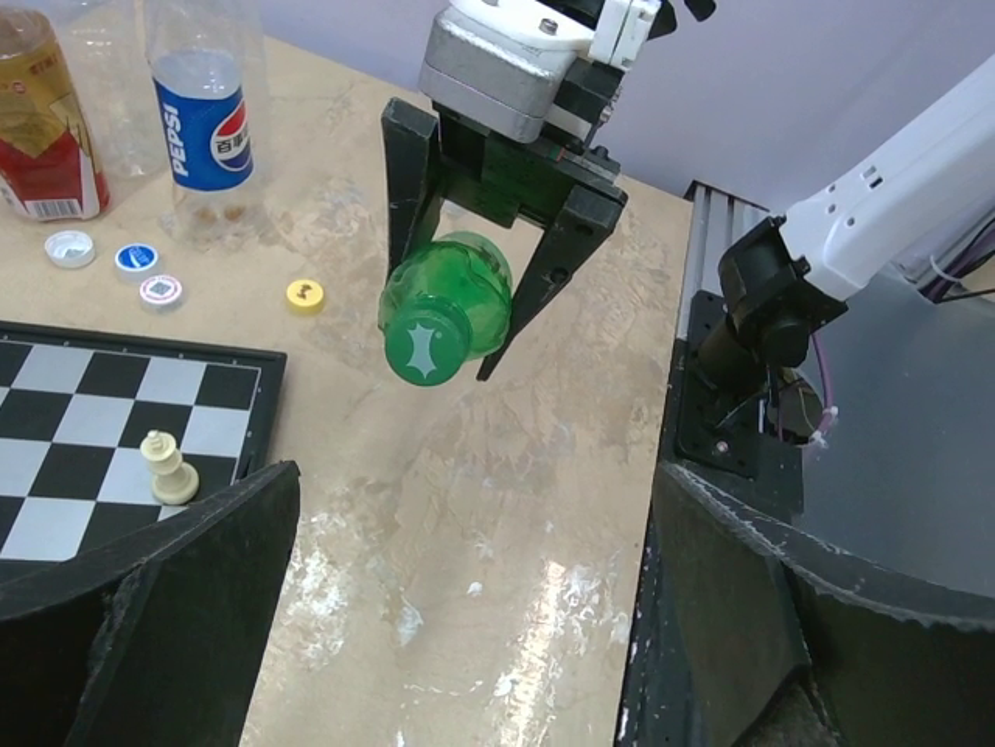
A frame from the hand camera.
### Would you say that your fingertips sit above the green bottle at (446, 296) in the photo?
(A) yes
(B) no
B

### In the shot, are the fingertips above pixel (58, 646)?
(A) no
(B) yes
B

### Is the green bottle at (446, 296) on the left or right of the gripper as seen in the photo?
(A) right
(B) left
B

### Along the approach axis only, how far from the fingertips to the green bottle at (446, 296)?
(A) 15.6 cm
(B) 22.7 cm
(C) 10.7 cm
C

